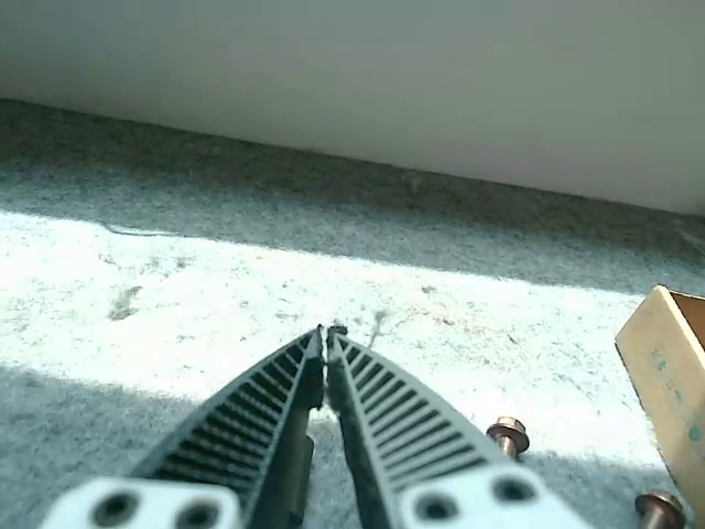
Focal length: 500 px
(1) hey which is further back, the spot at pixel (296, 146) or the spot at pixel (616, 289)
Answer in JSON.
Solution: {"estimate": "spot at pixel (296, 146)"}
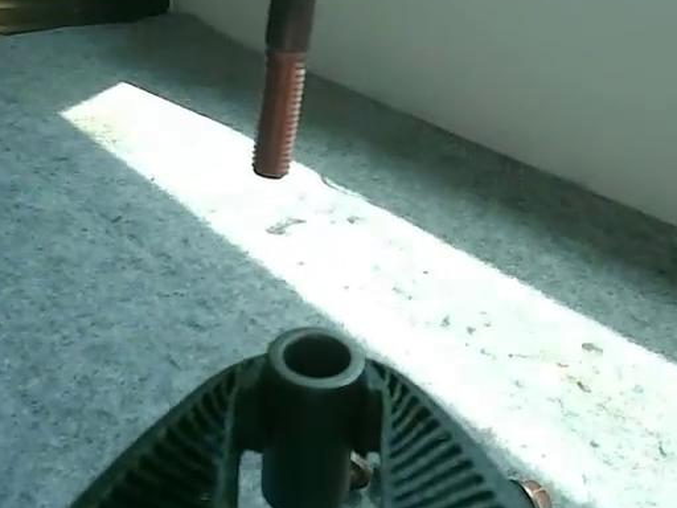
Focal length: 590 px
(2) hey which is further back, the spot at pixel (53, 499) or the spot at pixel (274, 390)
Answer in JSON.
Solution: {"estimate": "spot at pixel (53, 499)"}
